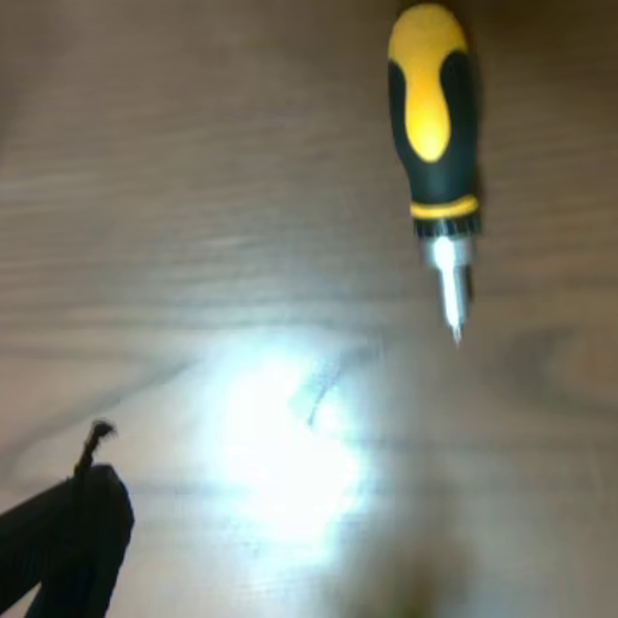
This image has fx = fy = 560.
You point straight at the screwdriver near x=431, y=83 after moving 1.3 centimeters to the right and 6.2 centimeters up.
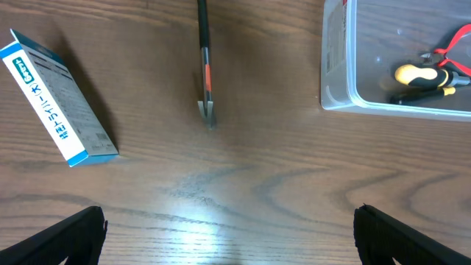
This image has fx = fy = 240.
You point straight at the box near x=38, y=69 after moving 19.8 centimeters to the left and 2.5 centimeters up.
